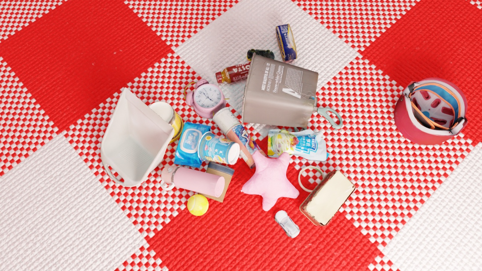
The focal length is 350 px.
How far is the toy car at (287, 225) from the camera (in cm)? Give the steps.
Opposite edges: (276, 212), (297, 236)
Actual size parallel to the image plane ≈ 9.5 cm
Apparent size = √((297 - 276)² + (236 - 212)²) = 32 px
Distance = focal length × actual size / apparent size = 350 × 9.5 / 32 = 103.9 cm
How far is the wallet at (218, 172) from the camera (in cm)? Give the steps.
Opposite edges: (222, 165), (210, 198)
Actual size parallel to the image plane ≈ 11.5 cm
Apparent size = √((222 - 210)² + (198 - 165)²) = 35 px
Distance = focal length × actual size / apparent size = 350 × 11.5 / 35 = 115.0 cm
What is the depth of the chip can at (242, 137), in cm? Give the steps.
Opposite edges: (215, 113), (254, 165)
Actual size parallel to the image plane ≈ 21.5 cm
Apparent size = √((254 - 215)² + (165 - 113)²) = 65 px
Distance = focal length × actual size / apparent size = 350 × 21.5 / 65 = 115.8 cm
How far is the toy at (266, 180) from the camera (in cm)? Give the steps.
Opposite edges: (265, 156), (265, 211)
Actual size parallel to the image plane ≈ 16.9 cm
Apparent size = 211 - 156 = 55 px
Distance = focal length × actual size / apparent size = 350 × 16.9 / 55 = 107.5 cm
